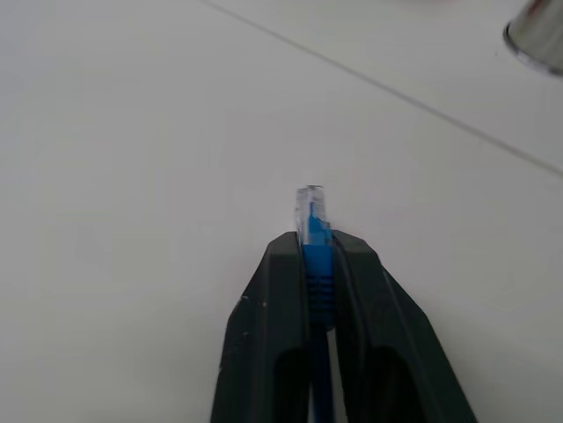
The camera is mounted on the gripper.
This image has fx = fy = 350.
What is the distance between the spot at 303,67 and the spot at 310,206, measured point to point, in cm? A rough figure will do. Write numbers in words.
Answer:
twelve centimetres
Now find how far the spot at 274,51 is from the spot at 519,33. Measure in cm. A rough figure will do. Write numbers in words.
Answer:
fifteen centimetres
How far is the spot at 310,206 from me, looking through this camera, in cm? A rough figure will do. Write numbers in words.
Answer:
ten centimetres
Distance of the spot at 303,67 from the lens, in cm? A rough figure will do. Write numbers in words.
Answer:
twenty centimetres
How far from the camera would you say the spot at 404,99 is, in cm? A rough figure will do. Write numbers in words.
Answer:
nineteen centimetres
